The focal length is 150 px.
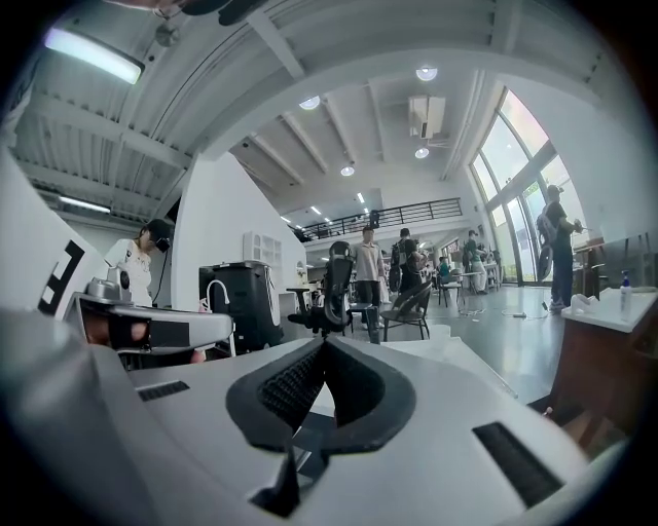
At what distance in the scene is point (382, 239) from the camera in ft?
18.855

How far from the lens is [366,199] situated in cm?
635.5

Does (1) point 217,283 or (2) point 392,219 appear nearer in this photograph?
(1) point 217,283

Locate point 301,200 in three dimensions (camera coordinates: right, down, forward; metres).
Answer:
(-1.307, -2.839, 6.985)

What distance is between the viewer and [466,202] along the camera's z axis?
4318 millimetres

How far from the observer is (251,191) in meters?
3.248

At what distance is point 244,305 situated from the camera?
1414 mm

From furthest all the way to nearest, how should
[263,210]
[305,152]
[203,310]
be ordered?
[305,152] → [263,210] → [203,310]

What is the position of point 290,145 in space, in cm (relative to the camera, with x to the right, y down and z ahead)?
(-148.8, -441.5, 503.3)

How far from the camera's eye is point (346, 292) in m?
1.495

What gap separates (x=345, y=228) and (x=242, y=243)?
15.181 feet

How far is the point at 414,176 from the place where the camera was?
534.9 centimetres

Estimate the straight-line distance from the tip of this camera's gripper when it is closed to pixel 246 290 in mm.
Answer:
1595

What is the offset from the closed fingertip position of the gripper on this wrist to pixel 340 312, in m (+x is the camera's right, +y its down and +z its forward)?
(0.109, 0.418, 1.260)

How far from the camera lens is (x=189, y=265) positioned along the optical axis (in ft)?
3.924

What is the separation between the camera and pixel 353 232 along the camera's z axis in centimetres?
614.4

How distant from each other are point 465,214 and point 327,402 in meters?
6.872

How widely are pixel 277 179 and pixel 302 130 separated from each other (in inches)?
104.44

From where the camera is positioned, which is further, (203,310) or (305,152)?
(305,152)

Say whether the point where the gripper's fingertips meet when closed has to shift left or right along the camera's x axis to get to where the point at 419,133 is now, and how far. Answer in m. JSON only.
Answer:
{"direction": "right", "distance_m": 2.589}

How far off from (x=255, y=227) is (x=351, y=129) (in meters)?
4.690

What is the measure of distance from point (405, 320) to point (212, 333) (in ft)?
4.496

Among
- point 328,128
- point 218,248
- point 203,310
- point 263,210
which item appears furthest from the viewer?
point 328,128

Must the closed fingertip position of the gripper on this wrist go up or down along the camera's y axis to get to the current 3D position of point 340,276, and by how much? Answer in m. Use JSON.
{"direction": "down", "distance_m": 0.101}

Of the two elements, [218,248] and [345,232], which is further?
[345,232]

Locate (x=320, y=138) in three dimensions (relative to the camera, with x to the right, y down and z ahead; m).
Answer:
(-0.345, -4.582, 4.900)

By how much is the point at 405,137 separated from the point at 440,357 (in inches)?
260.02
